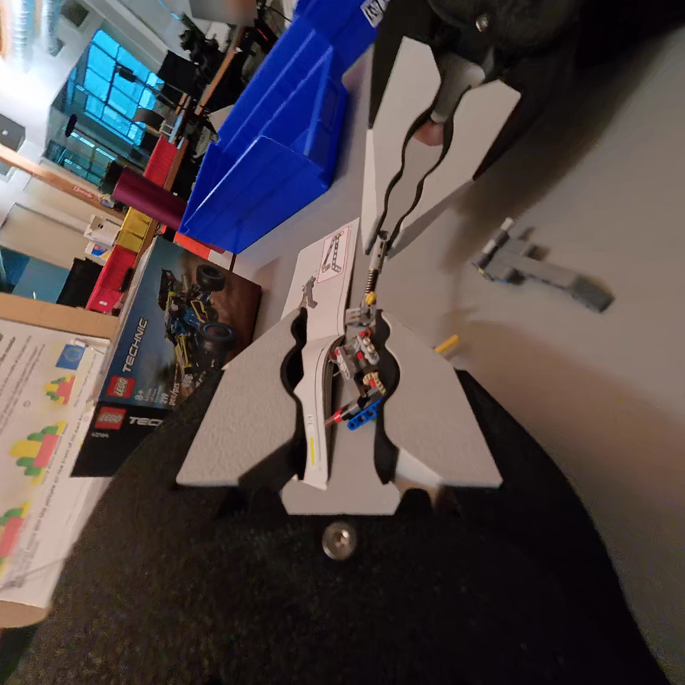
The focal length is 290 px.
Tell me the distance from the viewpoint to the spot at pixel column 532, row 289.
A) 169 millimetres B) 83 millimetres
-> A
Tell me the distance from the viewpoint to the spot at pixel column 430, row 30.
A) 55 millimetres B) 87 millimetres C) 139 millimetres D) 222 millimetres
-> C
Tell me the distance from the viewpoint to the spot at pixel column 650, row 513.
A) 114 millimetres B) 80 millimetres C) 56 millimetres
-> A
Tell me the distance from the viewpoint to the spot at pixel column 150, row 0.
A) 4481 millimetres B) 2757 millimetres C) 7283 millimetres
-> A
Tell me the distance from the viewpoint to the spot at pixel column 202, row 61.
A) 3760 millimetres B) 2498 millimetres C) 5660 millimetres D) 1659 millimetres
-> B
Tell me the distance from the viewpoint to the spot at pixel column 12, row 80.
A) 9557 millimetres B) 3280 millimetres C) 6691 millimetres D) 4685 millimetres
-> D
